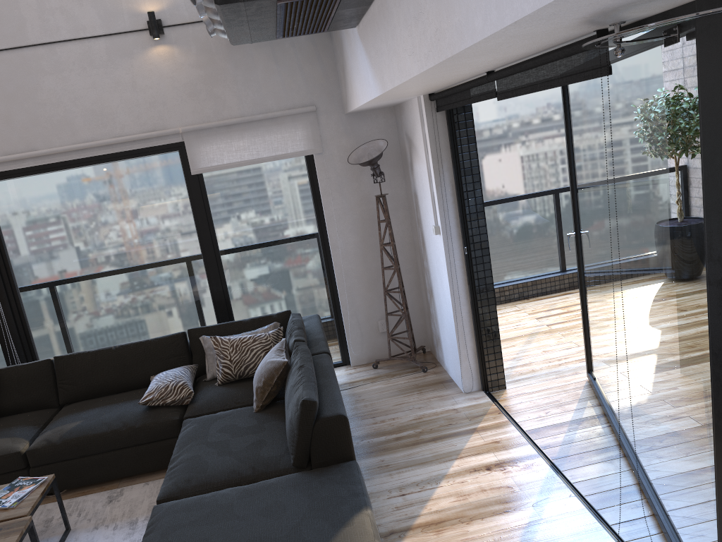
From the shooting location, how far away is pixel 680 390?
228 centimetres

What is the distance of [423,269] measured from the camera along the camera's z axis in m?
4.99

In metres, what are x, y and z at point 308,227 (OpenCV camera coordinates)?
(-0.43, -0.43, 5.11)

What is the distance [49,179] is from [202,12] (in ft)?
8.38

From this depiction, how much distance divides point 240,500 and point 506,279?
436 centimetres

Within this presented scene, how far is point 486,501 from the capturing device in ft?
10.3

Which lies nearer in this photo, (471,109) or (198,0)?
(198,0)

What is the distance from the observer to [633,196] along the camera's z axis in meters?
2.59

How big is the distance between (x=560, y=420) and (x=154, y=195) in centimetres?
340

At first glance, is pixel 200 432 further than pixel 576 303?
No

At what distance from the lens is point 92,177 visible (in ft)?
15.8

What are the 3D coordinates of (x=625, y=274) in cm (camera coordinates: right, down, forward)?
(123, -3, 291)

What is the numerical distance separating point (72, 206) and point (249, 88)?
1647 millimetres

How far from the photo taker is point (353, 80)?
407cm

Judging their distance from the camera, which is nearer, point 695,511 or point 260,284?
point 695,511

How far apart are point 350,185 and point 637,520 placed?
10.3 feet

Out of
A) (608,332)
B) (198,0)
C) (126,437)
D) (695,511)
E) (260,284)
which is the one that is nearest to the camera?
(695,511)

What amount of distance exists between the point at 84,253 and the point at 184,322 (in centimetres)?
94

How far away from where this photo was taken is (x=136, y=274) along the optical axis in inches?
197

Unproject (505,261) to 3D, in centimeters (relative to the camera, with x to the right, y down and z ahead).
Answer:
(150, -20, 648)

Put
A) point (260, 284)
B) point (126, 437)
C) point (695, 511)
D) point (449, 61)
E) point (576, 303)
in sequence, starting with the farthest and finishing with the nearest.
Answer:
point (576, 303) > point (260, 284) > point (126, 437) > point (695, 511) > point (449, 61)

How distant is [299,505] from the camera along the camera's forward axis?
2.69 meters

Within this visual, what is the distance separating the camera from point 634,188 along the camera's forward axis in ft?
8.38
